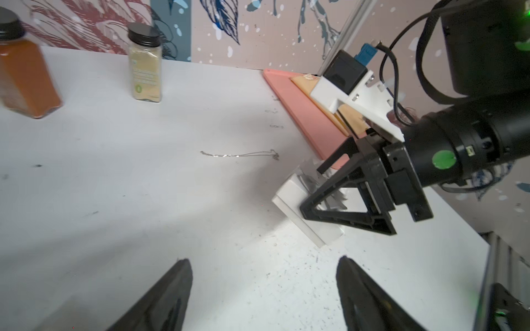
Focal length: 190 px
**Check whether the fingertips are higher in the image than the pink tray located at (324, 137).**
no

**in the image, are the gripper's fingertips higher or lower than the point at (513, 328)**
higher

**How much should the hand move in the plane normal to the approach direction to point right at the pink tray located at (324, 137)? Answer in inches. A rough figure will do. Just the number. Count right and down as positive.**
(6, 3)

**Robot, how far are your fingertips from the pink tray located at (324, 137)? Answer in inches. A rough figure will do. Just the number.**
17

